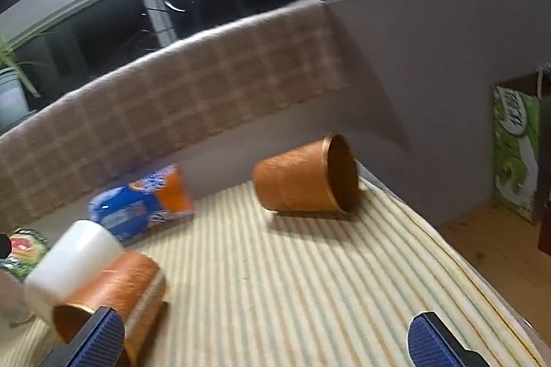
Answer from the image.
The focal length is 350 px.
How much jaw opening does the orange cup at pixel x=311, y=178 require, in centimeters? about 5.9 centimeters
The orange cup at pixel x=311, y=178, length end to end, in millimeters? about 100 millimeters
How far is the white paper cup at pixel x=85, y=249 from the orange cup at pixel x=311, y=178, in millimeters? about 216 millimeters
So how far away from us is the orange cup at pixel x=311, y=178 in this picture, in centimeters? about 28.6 centimeters
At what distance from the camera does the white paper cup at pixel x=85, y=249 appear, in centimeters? about 29.1 centimeters
